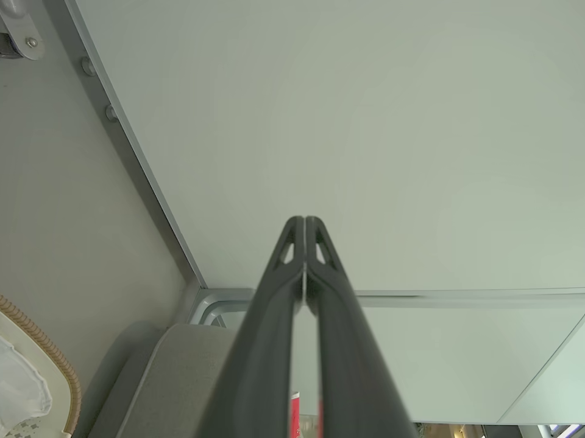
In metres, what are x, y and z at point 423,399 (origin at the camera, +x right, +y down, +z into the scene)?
(0.527, 0.725, 1.186)

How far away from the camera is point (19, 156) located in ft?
1.505

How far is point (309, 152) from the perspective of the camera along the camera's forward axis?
0.592m

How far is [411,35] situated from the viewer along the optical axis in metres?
0.440

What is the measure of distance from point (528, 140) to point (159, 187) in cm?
75.6

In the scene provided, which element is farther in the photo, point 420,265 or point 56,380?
point 420,265

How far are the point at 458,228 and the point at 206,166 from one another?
0.572 m

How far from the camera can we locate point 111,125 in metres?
0.657

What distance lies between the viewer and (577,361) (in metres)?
0.979

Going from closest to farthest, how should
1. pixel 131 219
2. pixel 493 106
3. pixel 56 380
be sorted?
1. pixel 56 380
2. pixel 493 106
3. pixel 131 219

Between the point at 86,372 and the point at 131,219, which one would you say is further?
the point at 131,219

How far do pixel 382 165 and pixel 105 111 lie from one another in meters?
0.605

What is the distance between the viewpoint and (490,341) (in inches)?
36.28

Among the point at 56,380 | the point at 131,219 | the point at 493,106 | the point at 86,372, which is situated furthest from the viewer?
the point at 131,219

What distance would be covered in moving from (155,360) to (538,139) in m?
0.858

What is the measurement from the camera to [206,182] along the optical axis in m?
0.666

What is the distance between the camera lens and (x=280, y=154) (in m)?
0.604

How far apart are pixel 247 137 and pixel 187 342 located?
0.463 metres

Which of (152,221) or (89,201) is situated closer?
(89,201)

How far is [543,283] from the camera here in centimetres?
73.0

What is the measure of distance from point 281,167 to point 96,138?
0.394 meters

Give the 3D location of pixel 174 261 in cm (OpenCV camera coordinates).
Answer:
(-34.9, 12.7, 88.9)

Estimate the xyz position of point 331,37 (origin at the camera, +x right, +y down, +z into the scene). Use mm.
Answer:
(63, -291, 460)
